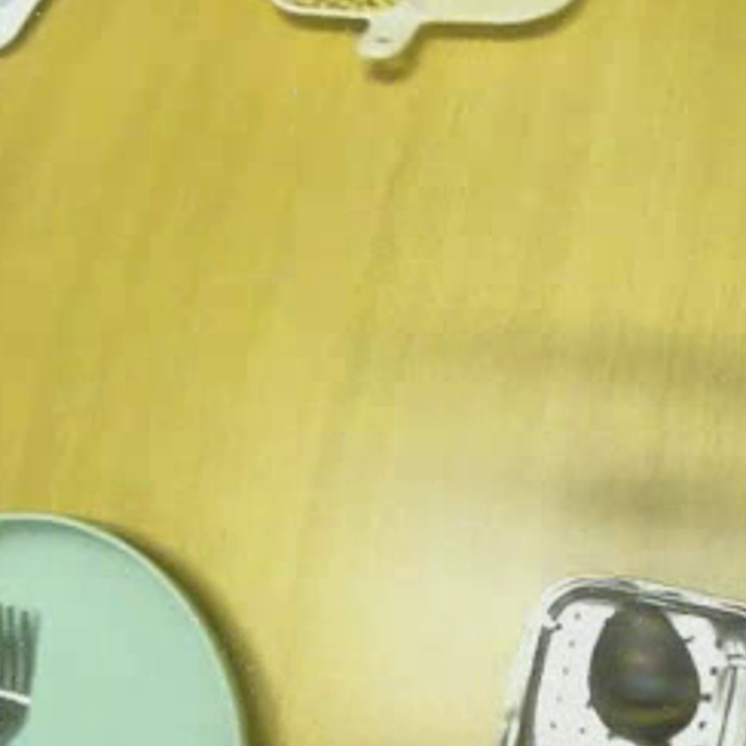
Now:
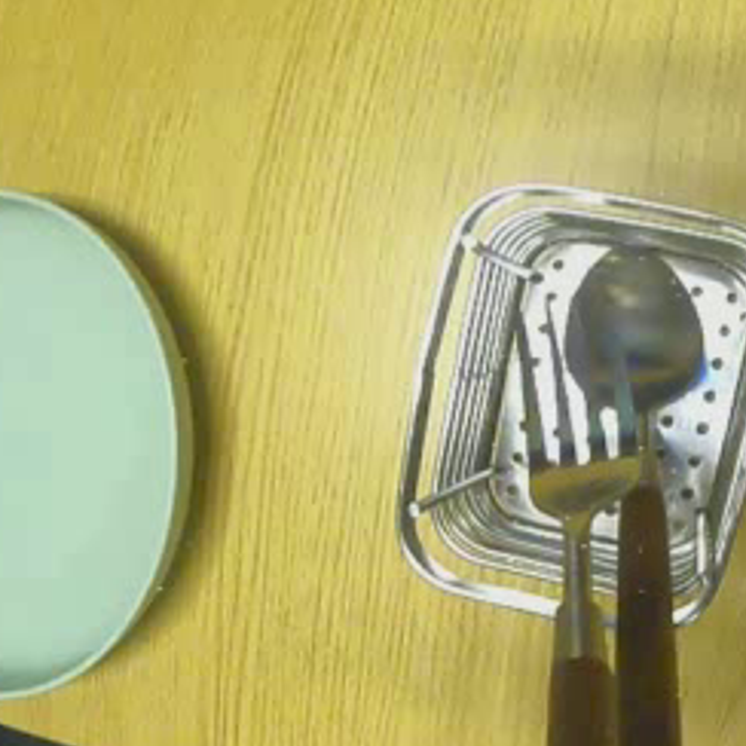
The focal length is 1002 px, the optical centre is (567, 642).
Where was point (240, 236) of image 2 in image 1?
[291, 576]
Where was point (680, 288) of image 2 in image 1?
[678, 639]
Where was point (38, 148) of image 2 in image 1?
[95, 462]
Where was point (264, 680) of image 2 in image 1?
out of view
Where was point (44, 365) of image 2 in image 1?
[103, 664]
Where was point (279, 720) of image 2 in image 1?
out of view
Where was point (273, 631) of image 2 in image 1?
out of view
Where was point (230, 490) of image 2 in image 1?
out of view
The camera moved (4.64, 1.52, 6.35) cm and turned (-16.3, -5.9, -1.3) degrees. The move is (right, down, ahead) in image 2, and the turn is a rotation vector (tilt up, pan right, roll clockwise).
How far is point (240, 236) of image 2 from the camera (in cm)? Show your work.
In image 1: (291, 576)
Lens distortion: too large to triangulate
Depth ≈ 31.4 cm
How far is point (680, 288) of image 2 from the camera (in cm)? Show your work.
In image 1: (678, 639)
Lens distortion: too large to triangulate
Depth ≈ 27.1 cm
